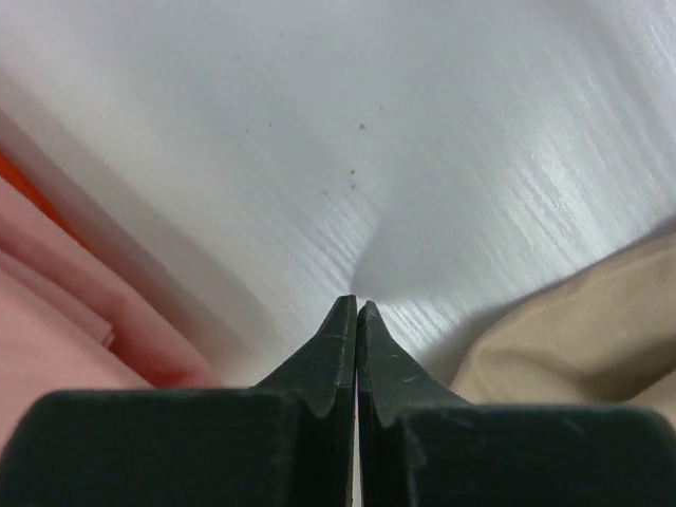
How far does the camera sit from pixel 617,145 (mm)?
118 mm
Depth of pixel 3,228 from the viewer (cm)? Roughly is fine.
14 cm
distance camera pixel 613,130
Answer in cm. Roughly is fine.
12 cm
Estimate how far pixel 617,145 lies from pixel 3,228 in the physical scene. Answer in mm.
181 mm
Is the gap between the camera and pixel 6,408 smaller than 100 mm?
no
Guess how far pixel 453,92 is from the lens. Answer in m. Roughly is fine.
0.12 m
